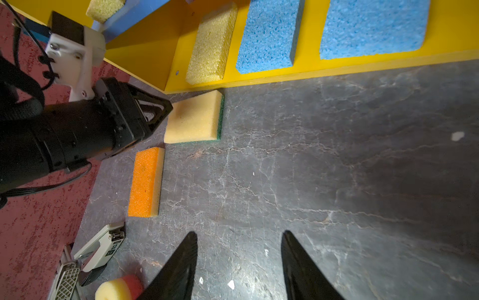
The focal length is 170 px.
Operator: Compute the lateral displacement of the orange sponge @ <143, 205> from the center of the fingertips. Answer in mm.
Robot: Left by 162 millimeters.
Operator: Distance between end-effector fingertips and the pale yellow sponge @ <98, 10> in mm?
Robot: 273 millimeters.
Operator: Distance the end effector must still advance to draw even with the orange sponge @ <143, 205> in mm?
Robot: 155 millimeters.
